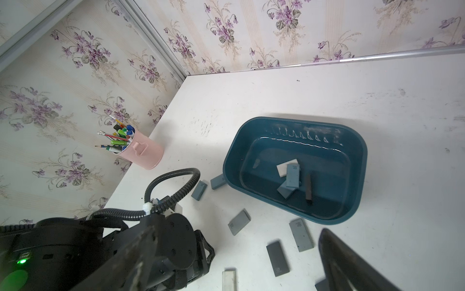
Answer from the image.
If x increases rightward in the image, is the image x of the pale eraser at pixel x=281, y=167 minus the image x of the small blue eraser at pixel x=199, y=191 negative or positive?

positive

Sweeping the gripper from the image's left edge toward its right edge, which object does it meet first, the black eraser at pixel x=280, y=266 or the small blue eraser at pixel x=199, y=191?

the small blue eraser

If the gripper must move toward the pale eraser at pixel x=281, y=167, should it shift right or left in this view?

right

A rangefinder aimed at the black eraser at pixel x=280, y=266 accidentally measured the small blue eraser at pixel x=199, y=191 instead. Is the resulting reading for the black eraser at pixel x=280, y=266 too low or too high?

too high

